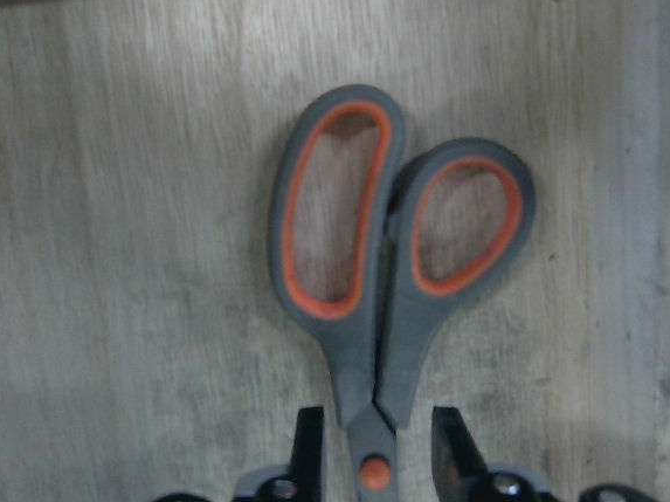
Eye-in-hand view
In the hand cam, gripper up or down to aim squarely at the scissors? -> Up.
